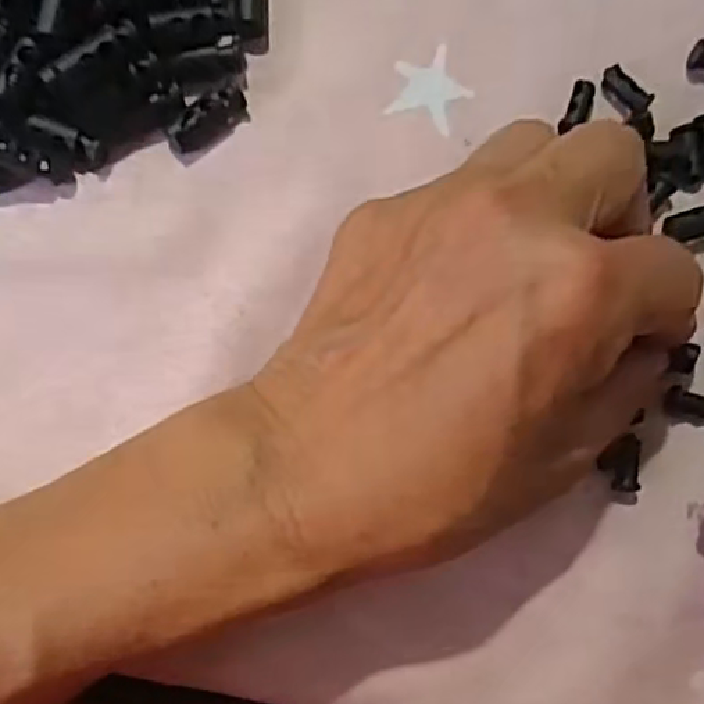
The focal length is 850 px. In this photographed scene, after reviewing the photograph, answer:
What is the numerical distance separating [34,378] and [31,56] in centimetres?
8.5

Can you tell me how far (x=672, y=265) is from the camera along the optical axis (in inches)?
7.69

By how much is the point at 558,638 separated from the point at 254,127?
17.3cm

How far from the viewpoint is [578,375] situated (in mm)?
182

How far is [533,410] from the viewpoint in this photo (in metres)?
0.18

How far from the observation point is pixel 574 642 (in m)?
0.23

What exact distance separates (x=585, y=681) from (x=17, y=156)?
0.22 metres

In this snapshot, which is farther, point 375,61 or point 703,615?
point 375,61

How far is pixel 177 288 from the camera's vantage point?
25.1 cm

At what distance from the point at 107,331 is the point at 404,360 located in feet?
0.33

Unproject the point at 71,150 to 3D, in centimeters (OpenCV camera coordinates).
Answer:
(-7.7, -5.3, 25.2)

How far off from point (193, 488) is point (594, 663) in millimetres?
130

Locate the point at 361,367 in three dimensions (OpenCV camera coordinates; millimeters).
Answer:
(2, 5, 189)

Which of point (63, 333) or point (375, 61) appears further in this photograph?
point (375, 61)

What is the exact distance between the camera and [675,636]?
0.24m

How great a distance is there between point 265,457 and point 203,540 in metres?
0.02

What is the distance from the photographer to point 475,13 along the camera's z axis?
277 millimetres

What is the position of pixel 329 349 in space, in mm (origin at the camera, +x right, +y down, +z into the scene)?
(-5, 1, 195)

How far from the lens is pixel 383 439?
0.18 metres

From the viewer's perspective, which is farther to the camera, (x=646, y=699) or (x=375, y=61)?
(x=375, y=61)

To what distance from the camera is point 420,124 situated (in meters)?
0.27
